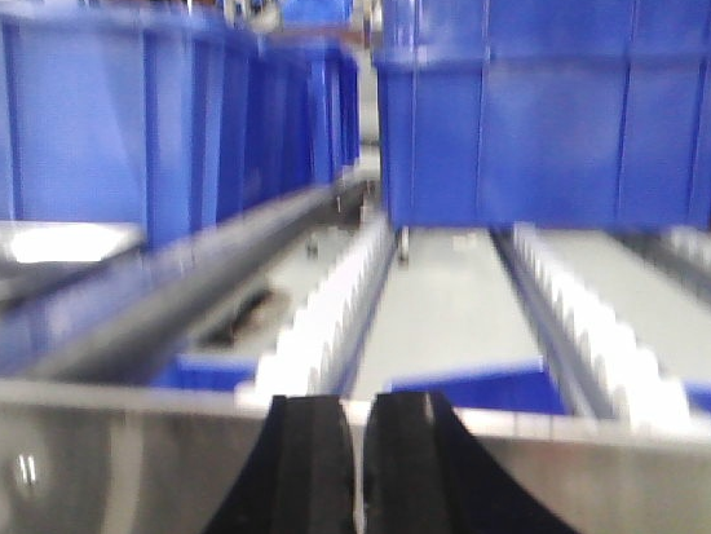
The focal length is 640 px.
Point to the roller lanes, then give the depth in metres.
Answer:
(321,307), 0.367 metres

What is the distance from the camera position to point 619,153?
61.7 centimetres

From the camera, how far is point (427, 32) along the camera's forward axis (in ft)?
2.01

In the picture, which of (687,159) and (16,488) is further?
(687,159)

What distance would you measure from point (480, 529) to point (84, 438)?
0.14 metres

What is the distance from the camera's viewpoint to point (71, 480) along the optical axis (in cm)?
17.4

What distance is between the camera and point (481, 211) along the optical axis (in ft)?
2.13

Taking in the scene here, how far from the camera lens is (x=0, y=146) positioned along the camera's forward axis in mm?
472

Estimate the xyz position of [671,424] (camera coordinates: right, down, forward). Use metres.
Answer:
(0.112, 0.056, 0.231)

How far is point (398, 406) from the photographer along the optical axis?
105mm

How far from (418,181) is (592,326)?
0.34 metres

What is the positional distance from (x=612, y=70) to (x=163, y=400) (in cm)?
55.1

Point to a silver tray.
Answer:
(23,263)

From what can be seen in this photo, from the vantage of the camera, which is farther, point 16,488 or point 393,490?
point 16,488

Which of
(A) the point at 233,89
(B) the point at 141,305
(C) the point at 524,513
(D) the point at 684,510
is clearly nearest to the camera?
(C) the point at 524,513

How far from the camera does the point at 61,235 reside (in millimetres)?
447

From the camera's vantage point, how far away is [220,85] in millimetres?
502

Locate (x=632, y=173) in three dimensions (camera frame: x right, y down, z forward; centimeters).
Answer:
(26.7, -9.0, 62.3)

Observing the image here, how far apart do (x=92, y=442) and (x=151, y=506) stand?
2.4cm
